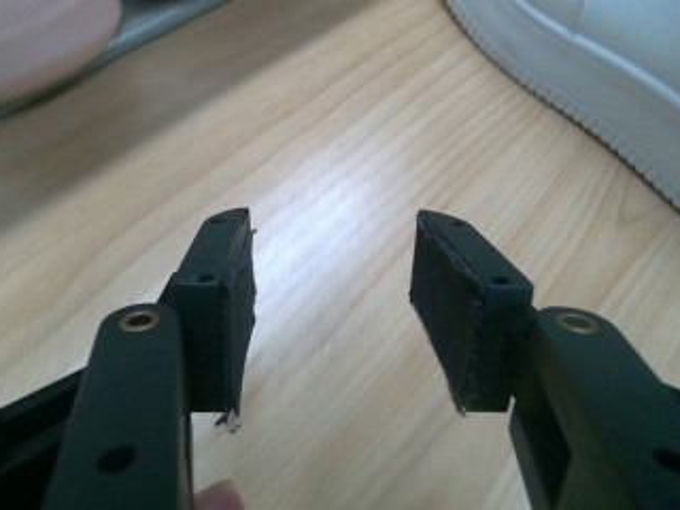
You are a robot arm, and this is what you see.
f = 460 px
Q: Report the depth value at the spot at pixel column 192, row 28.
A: The camera is 8.1 in from the spot at pixel column 192, row 28.
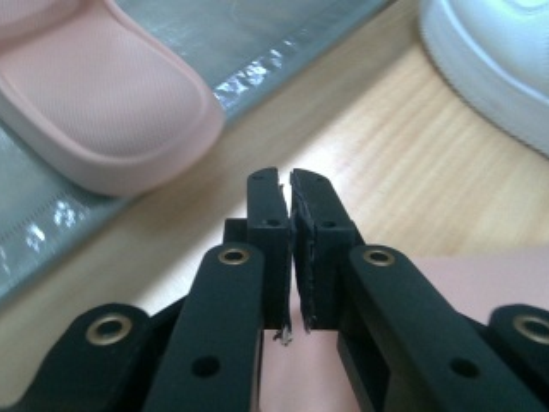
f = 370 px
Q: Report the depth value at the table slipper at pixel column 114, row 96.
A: The camera is 7.3 in from the table slipper at pixel column 114, row 96.
